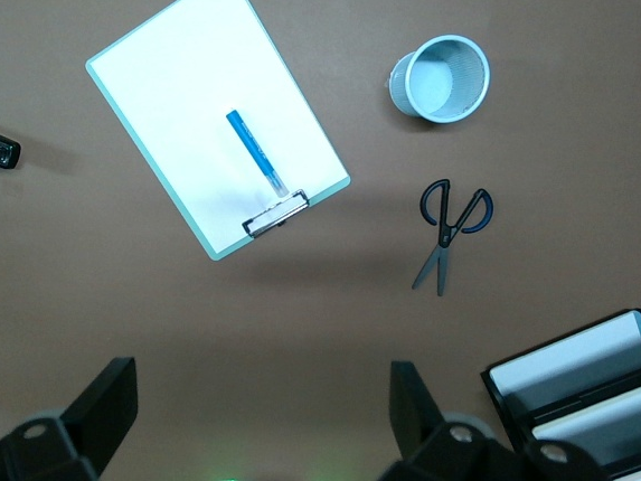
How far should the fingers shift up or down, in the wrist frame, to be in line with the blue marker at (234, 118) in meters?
0.136 m up.
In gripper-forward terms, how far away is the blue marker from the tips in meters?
Around 0.404 m.
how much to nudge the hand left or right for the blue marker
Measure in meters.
0.063 m left.
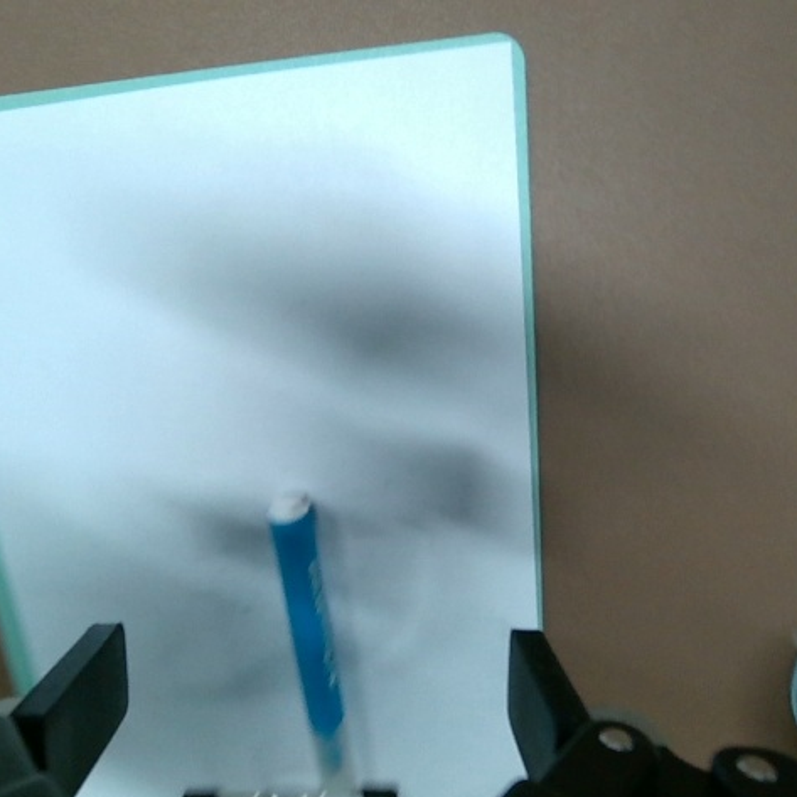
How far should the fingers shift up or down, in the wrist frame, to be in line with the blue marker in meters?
0.010 m up.
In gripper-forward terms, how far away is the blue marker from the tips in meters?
Around 0.073 m.
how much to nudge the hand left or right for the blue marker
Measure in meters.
0.015 m left.
